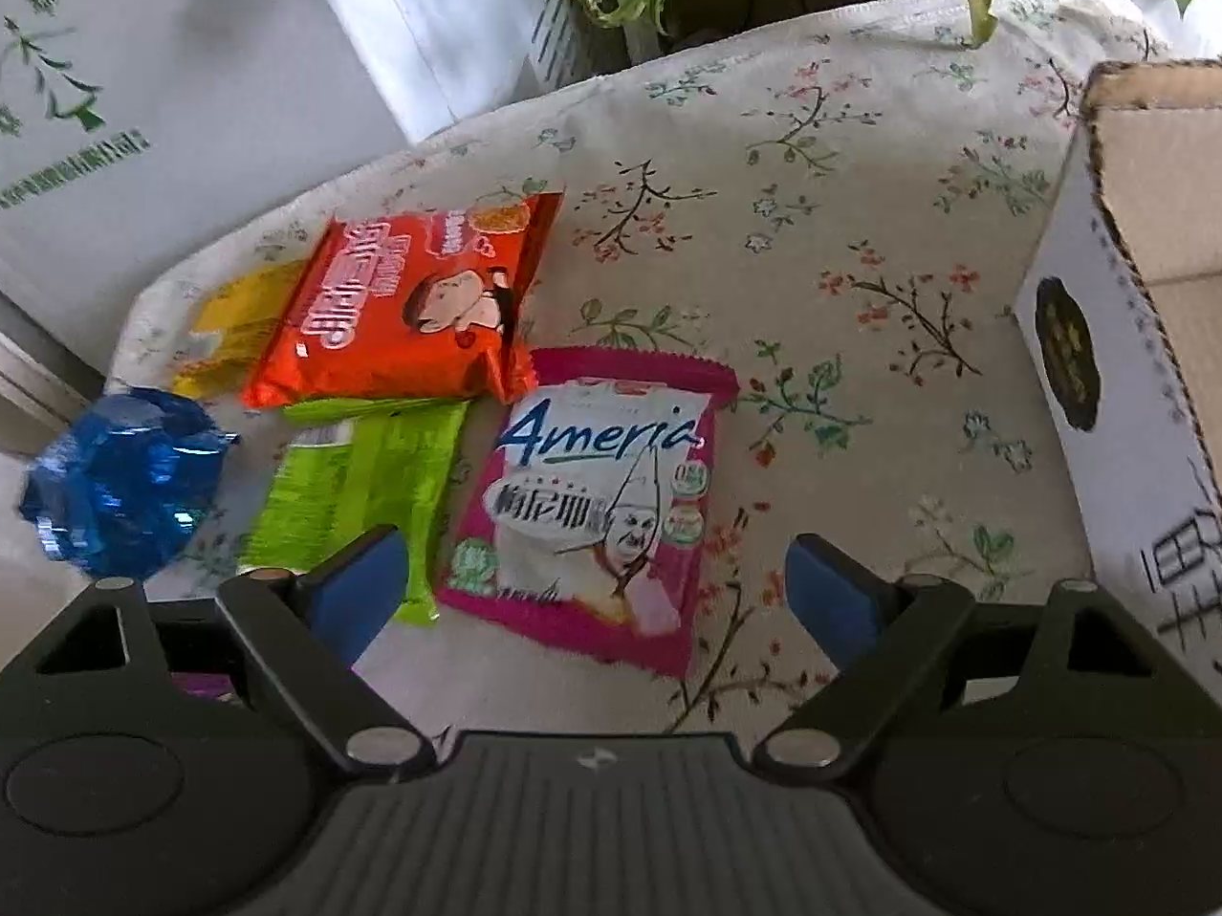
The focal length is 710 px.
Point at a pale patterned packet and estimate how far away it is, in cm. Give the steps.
Location: (580, 530)
Opposite edges: (558, 646), (632, 351)
Apparent size = sqrt((632 - 558)^2 + (646 - 351)^2) = 304 px
Real size: about 8.4 cm
Distance = focal length * real size / apparent size = 710 * 8.4 / 304 = 19.6 cm
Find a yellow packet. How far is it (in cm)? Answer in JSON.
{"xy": [235, 322], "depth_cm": 26.1}
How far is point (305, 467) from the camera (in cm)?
21.0
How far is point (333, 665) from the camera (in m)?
0.069
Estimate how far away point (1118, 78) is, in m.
0.114
